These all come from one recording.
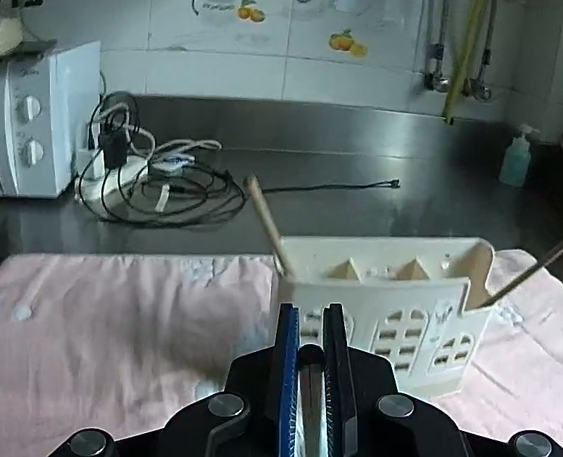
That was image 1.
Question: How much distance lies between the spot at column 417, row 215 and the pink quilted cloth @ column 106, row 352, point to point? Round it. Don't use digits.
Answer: Twenty-four inches

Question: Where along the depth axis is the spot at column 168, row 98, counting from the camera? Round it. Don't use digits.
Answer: Thirty-nine inches

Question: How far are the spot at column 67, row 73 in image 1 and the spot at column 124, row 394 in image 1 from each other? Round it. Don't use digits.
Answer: Twenty-two inches

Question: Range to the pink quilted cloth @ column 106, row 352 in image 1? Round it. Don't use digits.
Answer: Sixteen inches

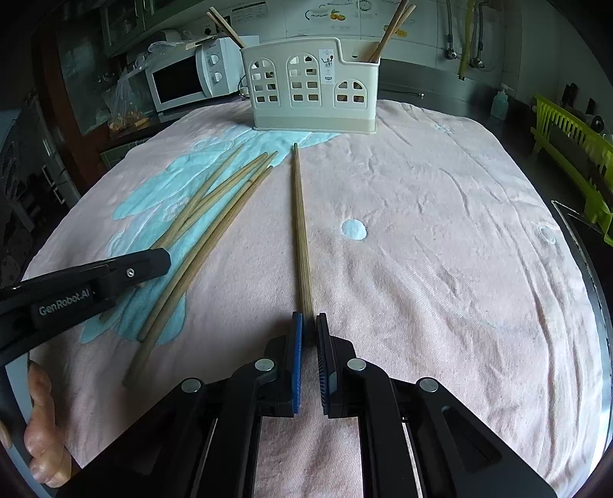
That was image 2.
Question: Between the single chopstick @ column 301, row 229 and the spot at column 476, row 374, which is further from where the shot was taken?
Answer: The single chopstick @ column 301, row 229

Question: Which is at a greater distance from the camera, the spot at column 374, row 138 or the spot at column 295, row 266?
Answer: The spot at column 374, row 138

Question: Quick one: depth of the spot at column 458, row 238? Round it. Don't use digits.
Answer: Six inches

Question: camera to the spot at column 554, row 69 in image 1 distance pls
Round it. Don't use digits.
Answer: Thirty-seven inches

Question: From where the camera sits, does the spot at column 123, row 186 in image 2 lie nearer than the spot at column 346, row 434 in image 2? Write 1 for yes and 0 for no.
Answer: 0

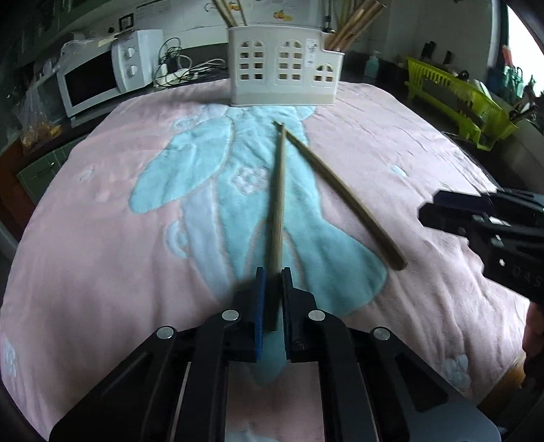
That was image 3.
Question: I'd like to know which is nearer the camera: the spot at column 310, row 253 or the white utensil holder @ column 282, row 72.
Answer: The spot at column 310, row 253

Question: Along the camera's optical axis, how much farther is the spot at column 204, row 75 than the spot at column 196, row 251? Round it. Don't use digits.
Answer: Nineteen inches

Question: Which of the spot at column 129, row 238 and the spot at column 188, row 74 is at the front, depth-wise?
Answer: The spot at column 129, row 238

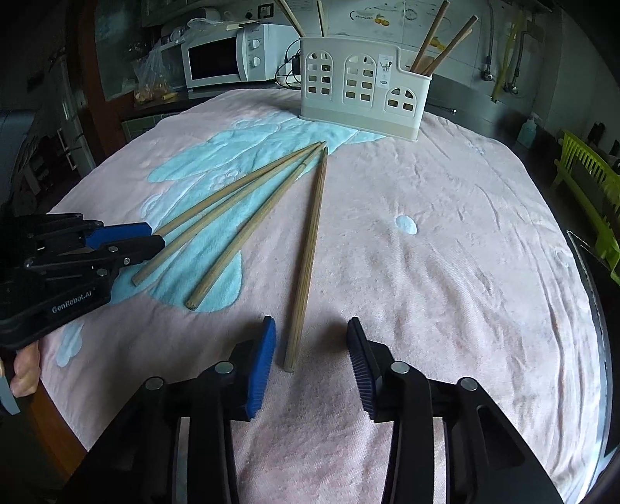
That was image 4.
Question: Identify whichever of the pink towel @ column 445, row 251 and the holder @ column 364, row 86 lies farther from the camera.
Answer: The holder

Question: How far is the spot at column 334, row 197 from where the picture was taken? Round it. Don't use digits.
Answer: Eight inches

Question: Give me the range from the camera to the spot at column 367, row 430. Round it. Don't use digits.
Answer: Four inches

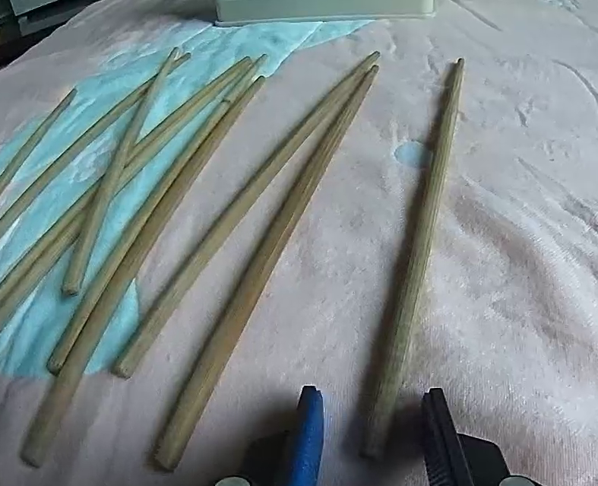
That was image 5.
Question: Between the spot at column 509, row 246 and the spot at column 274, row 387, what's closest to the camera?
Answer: The spot at column 274, row 387

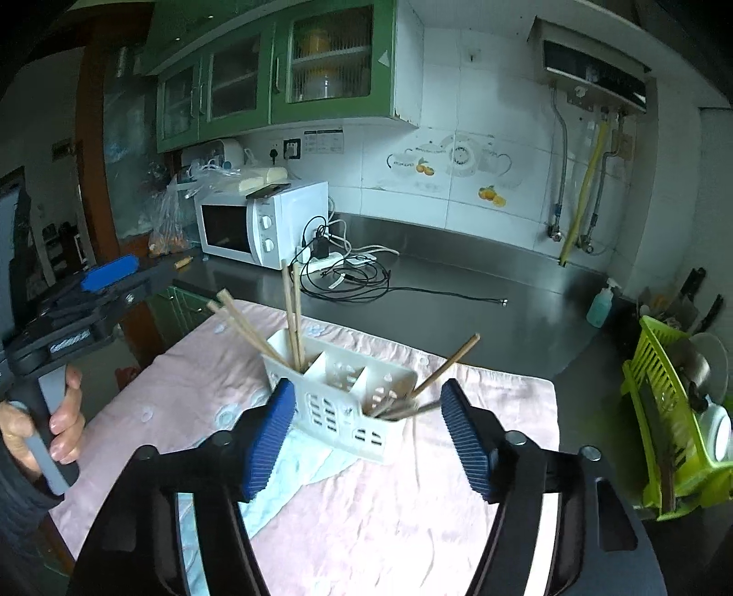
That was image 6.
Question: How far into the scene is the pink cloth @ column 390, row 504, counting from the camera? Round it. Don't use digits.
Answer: Twelve inches

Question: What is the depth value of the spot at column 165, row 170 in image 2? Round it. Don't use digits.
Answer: Eleven inches

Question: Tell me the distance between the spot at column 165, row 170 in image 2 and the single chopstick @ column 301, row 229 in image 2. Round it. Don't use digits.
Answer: Ten inches

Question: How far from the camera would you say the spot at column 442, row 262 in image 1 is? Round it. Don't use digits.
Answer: Fifteen inches

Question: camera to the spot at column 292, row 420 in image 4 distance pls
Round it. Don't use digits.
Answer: Four inches

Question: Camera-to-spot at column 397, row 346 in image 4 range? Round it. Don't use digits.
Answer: Five inches

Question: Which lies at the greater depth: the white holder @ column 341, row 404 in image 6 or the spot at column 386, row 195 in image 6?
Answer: The spot at column 386, row 195 in image 6

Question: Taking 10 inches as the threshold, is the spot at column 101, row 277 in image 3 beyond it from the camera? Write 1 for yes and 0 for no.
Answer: 0

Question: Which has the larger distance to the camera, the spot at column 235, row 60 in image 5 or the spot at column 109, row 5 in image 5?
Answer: The spot at column 109, row 5 in image 5

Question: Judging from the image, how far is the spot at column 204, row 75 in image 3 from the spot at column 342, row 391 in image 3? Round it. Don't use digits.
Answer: Thirty-four inches

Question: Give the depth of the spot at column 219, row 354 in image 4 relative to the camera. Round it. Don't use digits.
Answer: Five inches

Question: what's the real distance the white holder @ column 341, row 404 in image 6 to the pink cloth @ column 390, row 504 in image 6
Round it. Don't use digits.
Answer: Six inches

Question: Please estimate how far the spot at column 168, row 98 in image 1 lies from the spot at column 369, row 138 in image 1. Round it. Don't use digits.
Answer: Twenty inches

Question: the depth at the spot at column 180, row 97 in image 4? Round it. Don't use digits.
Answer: Twenty-seven inches

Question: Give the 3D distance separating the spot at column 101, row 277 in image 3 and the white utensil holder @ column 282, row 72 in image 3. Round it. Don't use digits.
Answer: Fourteen inches

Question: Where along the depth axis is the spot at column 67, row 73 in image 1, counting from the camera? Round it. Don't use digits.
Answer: Twenty-seven inches

